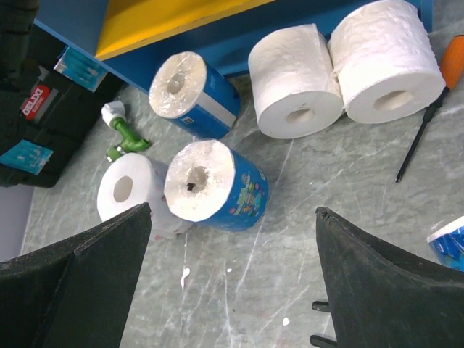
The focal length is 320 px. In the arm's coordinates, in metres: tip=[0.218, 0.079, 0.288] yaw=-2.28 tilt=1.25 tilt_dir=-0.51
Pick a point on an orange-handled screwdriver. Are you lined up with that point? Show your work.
Orange-handled screwdriver: at (455, 58)
Going straight down, the gripper lands at: (358, 252)
Gap right in the image ≈ 0.137 m
Gap up in the image ≈ 0.211 m
Image right, in the arm's axes = (cos(yaw), sin(yaw)) = (cos(-2.28), sin(-2.28)) = (-0.651, -0.759)
Image up, in the arm's axes = (-sin(yaw), cos(yaw)) = (0.759, -0.651)
Move = gap right × image right + gap up × image up = 0.137 × (-0.651, -0.759) + 0.211 × (0.759, -0.651) = (0.071, -0.241) m
Goal = tip + move = (0.218, 0.079) + (0.071, -0.241) = (0.289, -0.162) m
Length of the move = √(0.071² + (-0.241)²) = 0.251 m
Lined up (within 0.02 m)? 0.251 ≥ 0.02, so no
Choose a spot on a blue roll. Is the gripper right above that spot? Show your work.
Blue roll: at (195, 101)
Going straight down, the gripper lands at: (358, 252)
Gap right in the image ≈ -0.177 m
Gap up in the image ≈ 0.205 m
Image right, in the arm's axes = (cos(yaw), sin(yaw)) = (cos(-2.28), sin(-2.28)) = (-0.651, -0.759)
Image up, in the arm's axes = (-sin(yaw), cos(yaw)) = (0.759, -0.651)
Move = gap right × image right + gap up × image up = -0.177 × (-0.651, -0.759) + 0.205 × (0.759, -0.651) = (0.271, 0.001) m
Goal = tip + move = (0.218, 0.079) + (0.271, 0.001) = (0.489, 0.080) m
Length of the move = √(0.271² + 0.001²) = 0.271 m
Lined up (within 0.02 m)? 0.271 ≥ 0.02, so no
